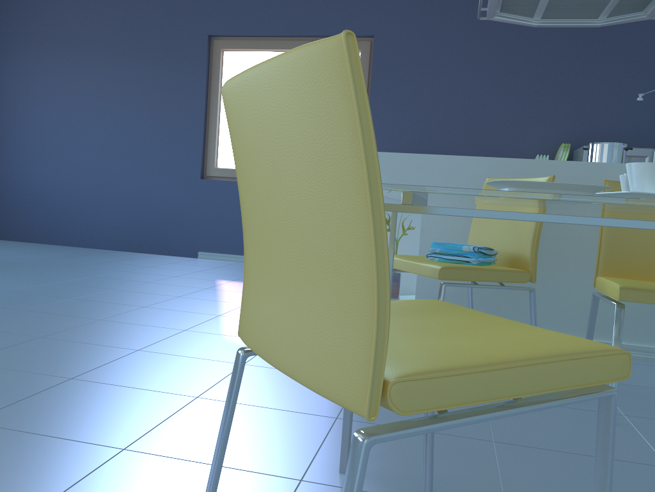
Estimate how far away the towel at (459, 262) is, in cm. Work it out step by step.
Edge pixels: (429, 260), (495, 261)
Real span ≈ 23.5 cm
Span in the image = √((495 - 429)² + (261 - 260)²) = 66 px
Focal length ≈ 570 px
Depth = focal length · real span / span in the image = 570 · 23.5 / 66 = 203.0 cm
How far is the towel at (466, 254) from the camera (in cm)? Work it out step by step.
Edge pixels: (429, 251), (497, 253)
Real span ≈ 24.1 cm
Span in the image = √((497 - 429)² + (253 - 251)²) = 68 px
Depth = focal length · real span / span in the image = 570 · 24.1 / 68 = 202.0 cm
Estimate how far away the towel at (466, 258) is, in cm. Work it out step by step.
Edge pixels: (426, 257), (495, 261)
Real span ≈ 24.3 cm
Span in the image = √((495 - 426)² + (261 - 257)²) = 69 px
Depth = focal length · real span / span in the image = 570 · 24.3 / 69 = 200.7 cm
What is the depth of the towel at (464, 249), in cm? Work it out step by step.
Edge pixels: (430, 247), (497, 251)
Real span ≈ 23.7 cm
Span in the image = √((497 - 430)² + (251 - 247)²) = 67 px
Depth = focal length · real span / span in the image = 570 · 23.7 / 67 = 201.6 cm
